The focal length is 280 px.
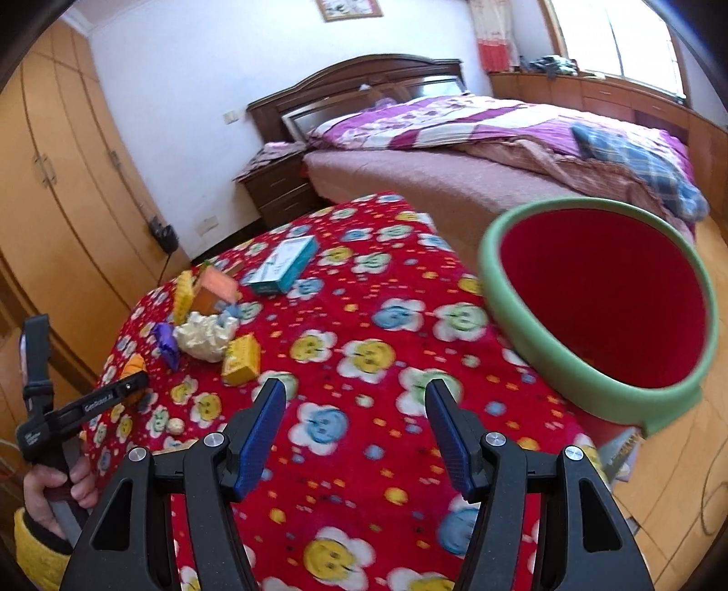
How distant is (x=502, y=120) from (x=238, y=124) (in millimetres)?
1680

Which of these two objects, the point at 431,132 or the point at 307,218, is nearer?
the point at 307,218

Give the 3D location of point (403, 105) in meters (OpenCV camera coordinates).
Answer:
(0.326, -1.478, 1.605)

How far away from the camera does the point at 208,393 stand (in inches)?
8.72

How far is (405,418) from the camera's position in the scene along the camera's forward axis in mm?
155

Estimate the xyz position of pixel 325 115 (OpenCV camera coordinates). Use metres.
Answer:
(-0.237, -1.409, 1.664)

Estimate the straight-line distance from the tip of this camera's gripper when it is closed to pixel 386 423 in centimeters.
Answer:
4.4

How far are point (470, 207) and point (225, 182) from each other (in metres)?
1.779

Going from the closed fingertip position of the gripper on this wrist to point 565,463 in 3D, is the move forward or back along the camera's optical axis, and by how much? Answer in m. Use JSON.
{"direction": "back", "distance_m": 0.073}

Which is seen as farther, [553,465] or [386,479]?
[386,479]

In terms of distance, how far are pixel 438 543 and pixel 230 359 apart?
0.203 m

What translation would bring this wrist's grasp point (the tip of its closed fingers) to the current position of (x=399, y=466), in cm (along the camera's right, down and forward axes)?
(2.1, 4.8, 0.6)

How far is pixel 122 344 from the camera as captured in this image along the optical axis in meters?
0.367

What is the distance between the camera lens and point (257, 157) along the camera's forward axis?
1609 mm

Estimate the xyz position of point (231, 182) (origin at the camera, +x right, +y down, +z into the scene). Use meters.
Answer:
(-0.911, -0.934, 1.736)

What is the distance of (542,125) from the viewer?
79.0 cm

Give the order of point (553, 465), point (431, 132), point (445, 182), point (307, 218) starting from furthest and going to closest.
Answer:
point (431, 132) → point (445, 182) → point (307, 218) → point (553, 465)

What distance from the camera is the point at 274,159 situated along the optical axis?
156.0 cm

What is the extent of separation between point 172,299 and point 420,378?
1.413 feet

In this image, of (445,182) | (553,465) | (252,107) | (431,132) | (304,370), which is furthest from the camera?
(252,107)

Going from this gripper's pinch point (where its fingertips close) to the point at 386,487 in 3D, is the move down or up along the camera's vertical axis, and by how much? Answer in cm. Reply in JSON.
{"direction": "down", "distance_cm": 5.7}

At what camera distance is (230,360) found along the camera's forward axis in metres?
0.217

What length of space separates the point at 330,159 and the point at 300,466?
4.864 feet

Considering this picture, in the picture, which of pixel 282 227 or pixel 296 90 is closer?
pixel 282 227

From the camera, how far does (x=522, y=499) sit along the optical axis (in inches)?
1.89

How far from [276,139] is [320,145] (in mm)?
411

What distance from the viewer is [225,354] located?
0.226 meters
